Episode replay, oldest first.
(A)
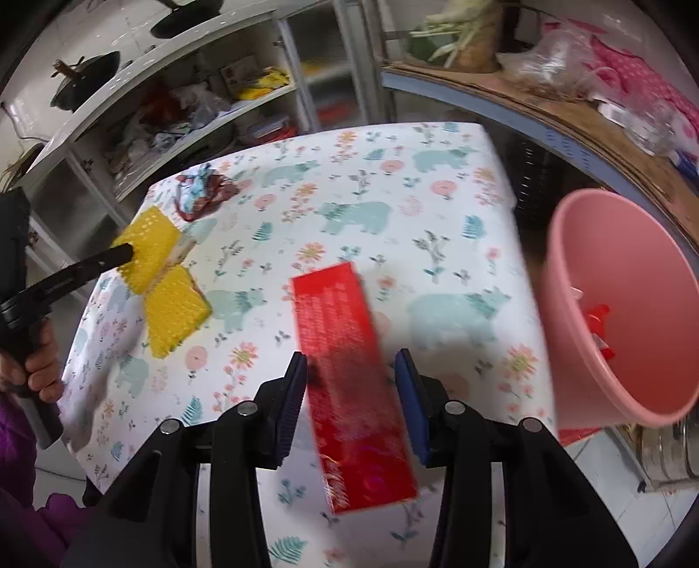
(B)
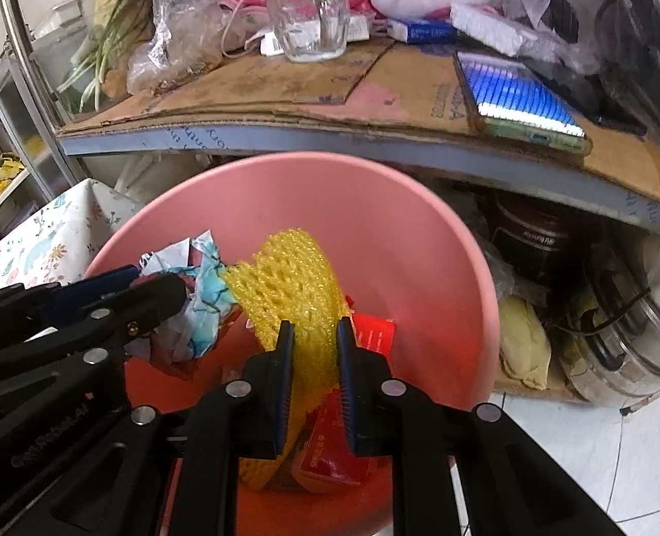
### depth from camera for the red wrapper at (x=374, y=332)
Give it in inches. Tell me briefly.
Close to 9.7 in.

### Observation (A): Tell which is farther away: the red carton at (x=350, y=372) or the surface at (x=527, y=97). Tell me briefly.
The surface at (x=527, y=97) is deeper.

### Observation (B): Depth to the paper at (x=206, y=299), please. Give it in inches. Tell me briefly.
Roughly 5.4 in from the viewpoint.

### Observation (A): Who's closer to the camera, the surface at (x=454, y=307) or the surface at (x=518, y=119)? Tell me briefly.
Should be the surface at (x=454, y=307).

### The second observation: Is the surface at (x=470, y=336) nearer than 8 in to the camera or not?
yes

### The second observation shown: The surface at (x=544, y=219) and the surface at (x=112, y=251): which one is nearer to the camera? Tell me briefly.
The surface at (x=112, y=251) is nearer.

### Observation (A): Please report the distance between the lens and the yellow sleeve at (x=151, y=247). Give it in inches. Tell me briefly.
8.3 in, roughly.

